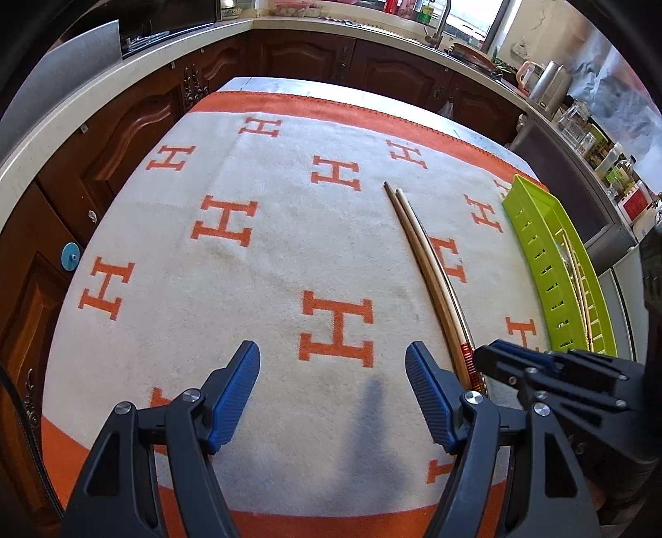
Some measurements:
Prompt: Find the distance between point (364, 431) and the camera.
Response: 12.6 cm

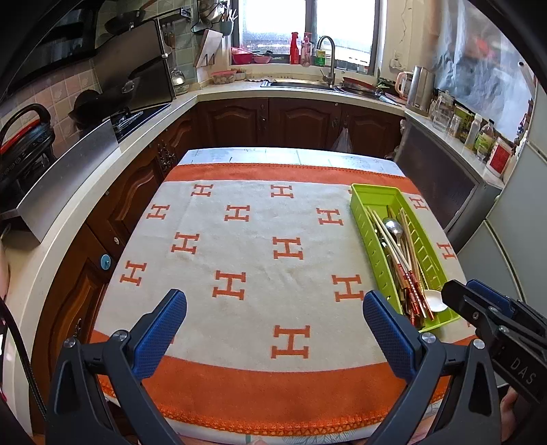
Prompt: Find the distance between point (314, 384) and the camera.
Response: 19.9 cm

